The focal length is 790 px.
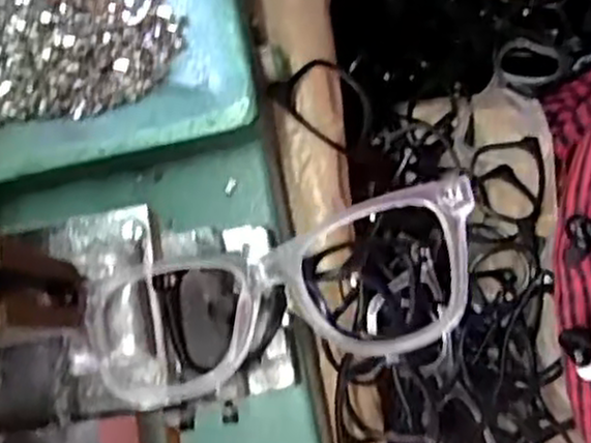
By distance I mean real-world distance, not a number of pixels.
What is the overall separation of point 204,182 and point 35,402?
174 mm

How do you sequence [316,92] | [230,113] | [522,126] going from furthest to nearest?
[522,126] → [316,92] → [230,113]

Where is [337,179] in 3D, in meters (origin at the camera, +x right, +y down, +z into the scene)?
(0.025, -0.025, 0.463)

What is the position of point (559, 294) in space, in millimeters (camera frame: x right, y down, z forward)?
(139, 39, 415)

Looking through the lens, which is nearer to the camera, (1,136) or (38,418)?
(38,418)

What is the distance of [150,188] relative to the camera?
1.412 ft

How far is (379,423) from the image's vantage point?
1.422 ft

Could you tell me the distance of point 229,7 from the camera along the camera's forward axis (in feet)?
1.379

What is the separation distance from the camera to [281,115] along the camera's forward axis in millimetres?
455

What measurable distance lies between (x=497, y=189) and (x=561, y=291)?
0.126 m

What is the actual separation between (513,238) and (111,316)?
0.982 feet

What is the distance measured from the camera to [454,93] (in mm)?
548

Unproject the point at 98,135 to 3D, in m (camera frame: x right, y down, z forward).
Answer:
(-0.103, -0.045, 0.413)

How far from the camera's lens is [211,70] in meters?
0.410

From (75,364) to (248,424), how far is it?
0.151 metres

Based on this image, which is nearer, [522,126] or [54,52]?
[54,52]

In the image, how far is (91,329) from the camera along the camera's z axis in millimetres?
274

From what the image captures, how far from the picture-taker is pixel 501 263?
521mm

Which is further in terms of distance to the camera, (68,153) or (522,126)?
(522,126)

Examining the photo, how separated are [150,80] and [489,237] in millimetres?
234

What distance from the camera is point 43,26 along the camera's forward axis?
0.427 m

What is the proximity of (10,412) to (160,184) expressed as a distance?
175mm

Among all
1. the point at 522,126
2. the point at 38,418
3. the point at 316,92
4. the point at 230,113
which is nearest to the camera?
the point at 38,418
